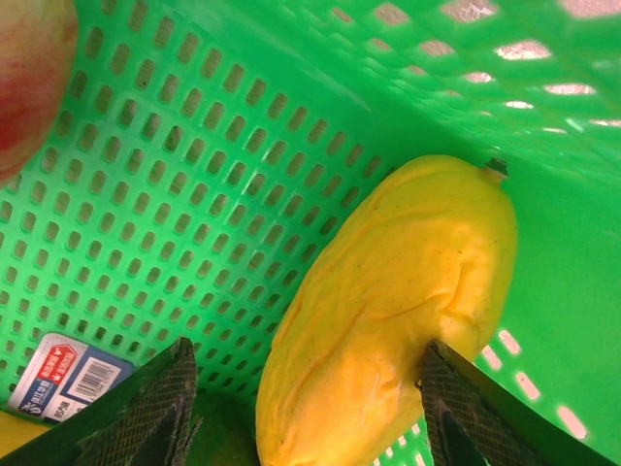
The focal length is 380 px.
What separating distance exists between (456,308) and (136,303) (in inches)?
4.08

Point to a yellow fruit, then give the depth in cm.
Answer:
(388, 281), 9.4 cm

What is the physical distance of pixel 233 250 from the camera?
123mm

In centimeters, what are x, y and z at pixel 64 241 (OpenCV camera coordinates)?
(-7.6, 0.3, 11.8)

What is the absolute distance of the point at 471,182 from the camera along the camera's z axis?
9.1 cm

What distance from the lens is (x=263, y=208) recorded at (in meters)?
0.116

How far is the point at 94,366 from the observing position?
146 mm

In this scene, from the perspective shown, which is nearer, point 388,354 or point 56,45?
point 56,45

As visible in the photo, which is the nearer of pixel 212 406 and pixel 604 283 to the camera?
pixel 604 283

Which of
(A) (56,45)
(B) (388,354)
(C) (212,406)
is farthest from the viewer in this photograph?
(C) (212,406)

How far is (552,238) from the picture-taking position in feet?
0.296

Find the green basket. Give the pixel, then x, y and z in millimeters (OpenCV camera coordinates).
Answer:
(194,145), at (-31, -24, 105)

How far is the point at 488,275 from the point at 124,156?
9.9 centimetres

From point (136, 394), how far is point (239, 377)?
3.54 inches

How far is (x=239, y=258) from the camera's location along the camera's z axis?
0.124 meters

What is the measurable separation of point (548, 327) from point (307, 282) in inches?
2.54

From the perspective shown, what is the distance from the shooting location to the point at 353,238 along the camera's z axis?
0.103 meters

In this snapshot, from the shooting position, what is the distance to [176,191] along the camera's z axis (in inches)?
4.40

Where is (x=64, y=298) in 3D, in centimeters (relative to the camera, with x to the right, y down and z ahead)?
(-8.3, 2.3, 12.9)
